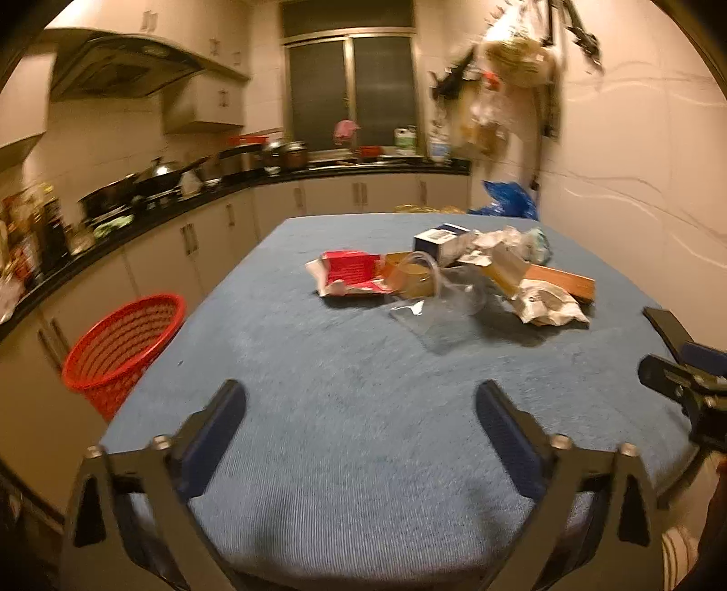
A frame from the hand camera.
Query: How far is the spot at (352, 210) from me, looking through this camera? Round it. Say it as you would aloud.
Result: Six feet.
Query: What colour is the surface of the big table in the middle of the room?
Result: Blue
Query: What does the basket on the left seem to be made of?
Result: It seems to be made of plastic.
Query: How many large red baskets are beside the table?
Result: One
